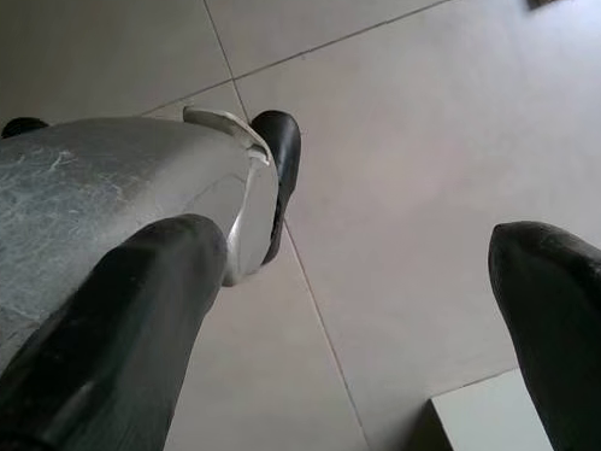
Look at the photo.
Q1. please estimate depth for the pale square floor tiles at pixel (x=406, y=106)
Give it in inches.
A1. Somewhere near 24.2 inches.

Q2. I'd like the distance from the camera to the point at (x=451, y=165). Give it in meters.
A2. Somewhere near 0.633 meters.

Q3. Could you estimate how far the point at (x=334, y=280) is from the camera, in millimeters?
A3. 670 millimeters, roughly.

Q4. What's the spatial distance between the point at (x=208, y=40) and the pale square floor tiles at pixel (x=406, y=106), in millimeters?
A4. approx 260 millimeters

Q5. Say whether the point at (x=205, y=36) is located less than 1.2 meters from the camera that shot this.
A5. Yes.

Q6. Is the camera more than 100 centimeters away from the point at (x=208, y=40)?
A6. No.

